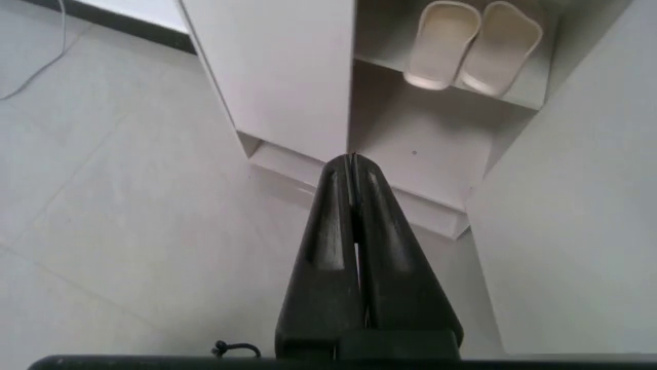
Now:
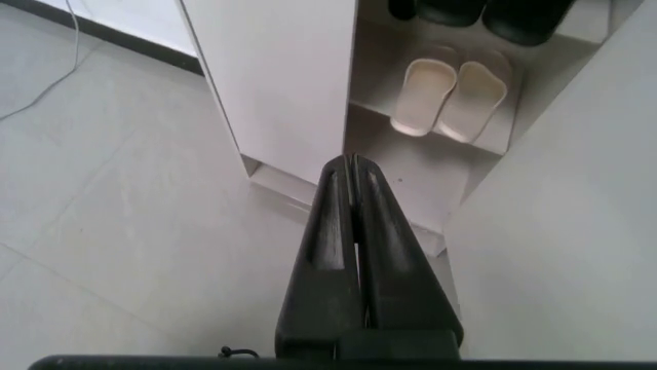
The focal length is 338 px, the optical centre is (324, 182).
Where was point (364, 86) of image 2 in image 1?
[373, 39]
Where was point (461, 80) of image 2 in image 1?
[486, 24]
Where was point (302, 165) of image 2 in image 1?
[306, 140]
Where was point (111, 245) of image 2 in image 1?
[102, 236]
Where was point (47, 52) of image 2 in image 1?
[34, 38]
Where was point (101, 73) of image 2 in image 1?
[90, 57]
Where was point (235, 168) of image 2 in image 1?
[233, 148]
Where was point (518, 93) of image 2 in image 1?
[554, 40]
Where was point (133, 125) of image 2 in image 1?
[125, 110]
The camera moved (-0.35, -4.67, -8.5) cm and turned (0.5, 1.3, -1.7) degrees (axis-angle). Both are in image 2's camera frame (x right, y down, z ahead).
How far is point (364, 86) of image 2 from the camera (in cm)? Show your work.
Same point in image 1: (373, 39)
Lens distortion: small
Without the rotation = (373, 39) rotated by (-0.5, -1.3, 1.7) degrees = (369, 44)
Disparity in y = 44 - 86 = -42 px
Pixels from centre = 44 - 182 = -138 px
Depth = (focal length * move down - pixels from centre * move ahead) / disparity = (338 * (-4.67) - (-138) * (-8.5)) / (-42) = (-1578.46 - 1173) / (-42) = -2751.46 / (-42) = 65.5 cm
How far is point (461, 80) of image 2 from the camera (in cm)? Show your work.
Same point in image 1: (486, 24)
Lens distortion: small
Without the rotation = (486, 24) rotated by (-0.5, -1.3, 1.7) degrees = (481, 34)
Disparity in y = 34 - 80 = -46 px
Pixels from centre = 34 - 182 = -148 px
Depth = (focal length * move down - pixels from centre * move ahead) / disparity = (338 * (-4.67) - (-148) * (-8.5)) / (-46) = (-1578.46 - 1258) / (-46) = -2836.46 / (-46) = 61.7 cm
